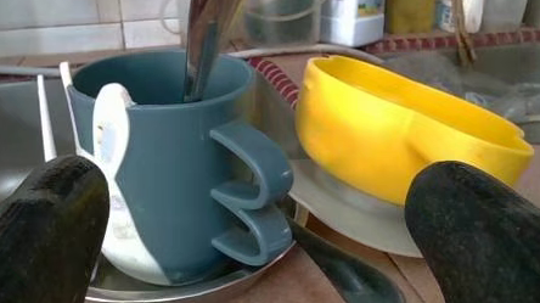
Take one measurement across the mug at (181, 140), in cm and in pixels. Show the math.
Physical size: about 11.3 cm
Opposite edges: (162, 51), (211, 275)
Size in the image = sqrt((211 - 162)^2 + (275 - 51)^2) = 229 px
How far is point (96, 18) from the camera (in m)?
0.654
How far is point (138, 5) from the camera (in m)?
0.656
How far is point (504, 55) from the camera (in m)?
0.678
